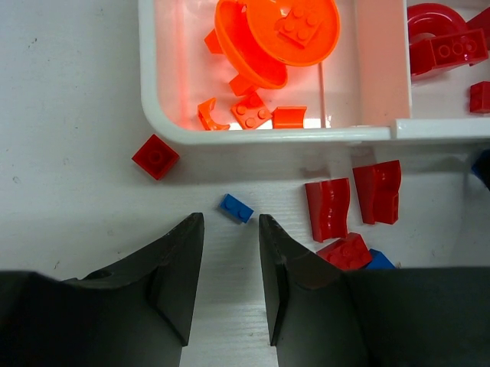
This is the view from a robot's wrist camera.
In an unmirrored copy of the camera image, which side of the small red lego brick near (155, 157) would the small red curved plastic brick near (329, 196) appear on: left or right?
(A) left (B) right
B
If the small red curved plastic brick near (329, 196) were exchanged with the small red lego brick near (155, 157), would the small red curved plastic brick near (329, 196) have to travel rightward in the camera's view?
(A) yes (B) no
B
